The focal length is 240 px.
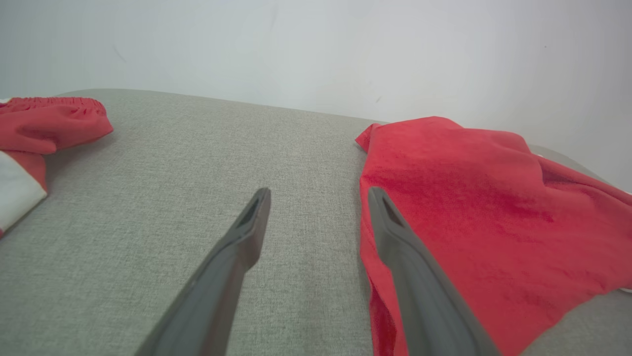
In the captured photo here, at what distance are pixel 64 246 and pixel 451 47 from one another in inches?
28.67

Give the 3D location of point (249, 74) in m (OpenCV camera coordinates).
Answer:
(-0.153, -0.263, 0.540)

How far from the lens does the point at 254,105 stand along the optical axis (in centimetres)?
40.2

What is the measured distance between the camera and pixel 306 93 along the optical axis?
1.899ft

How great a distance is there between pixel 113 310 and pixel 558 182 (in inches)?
16.48

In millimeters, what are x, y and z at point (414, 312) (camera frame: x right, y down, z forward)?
(26, 33, 64)

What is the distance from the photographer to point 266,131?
1.052 feet

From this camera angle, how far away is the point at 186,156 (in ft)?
0.811

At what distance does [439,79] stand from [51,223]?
2.367ft

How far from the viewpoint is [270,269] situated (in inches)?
6.76

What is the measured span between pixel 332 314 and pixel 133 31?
2.111 ft

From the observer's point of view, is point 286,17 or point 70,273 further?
point 286,17

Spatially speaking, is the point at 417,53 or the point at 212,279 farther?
the point at 417,53

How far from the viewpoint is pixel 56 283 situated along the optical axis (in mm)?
141

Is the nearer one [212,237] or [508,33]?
[212,237]

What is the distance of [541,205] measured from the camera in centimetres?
22.6

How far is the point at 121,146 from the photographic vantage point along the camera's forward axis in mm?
247

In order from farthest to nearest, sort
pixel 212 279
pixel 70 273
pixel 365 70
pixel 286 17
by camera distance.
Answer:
pixel 365 70 > pixel 286 17 > pixel 70 273 > pixel 212 279

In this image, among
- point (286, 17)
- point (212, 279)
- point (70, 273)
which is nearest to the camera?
point (212, 279)

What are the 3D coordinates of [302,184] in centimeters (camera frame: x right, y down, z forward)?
(-1.4, -0.5, 24.2)

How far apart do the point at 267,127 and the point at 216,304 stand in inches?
11.58

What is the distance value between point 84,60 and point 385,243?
28.68 inches

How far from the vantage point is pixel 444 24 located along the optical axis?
1.691 feet
